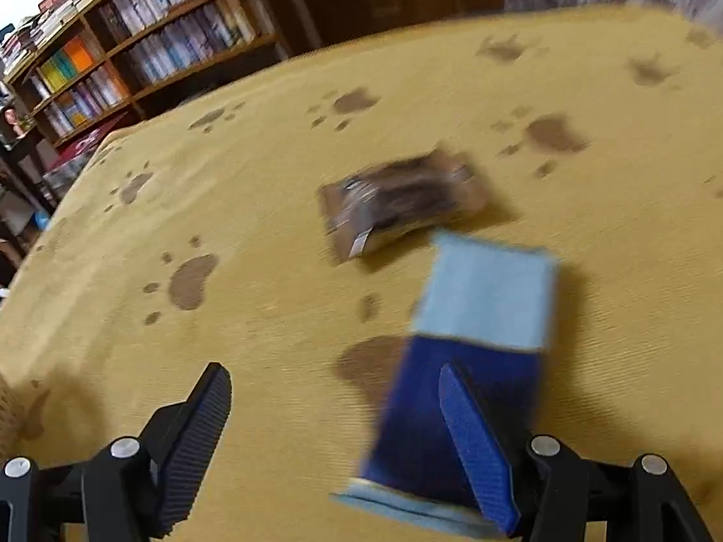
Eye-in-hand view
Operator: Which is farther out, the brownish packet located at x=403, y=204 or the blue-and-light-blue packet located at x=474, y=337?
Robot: brownish packet
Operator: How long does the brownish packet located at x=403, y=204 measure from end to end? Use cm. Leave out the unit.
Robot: 8.8
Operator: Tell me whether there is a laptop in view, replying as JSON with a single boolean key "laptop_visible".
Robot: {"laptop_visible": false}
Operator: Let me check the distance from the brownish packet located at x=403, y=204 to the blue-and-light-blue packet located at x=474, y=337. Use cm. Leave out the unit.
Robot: 7.7
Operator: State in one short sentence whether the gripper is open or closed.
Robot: The gripper is open.
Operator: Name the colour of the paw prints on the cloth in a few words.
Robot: Brown
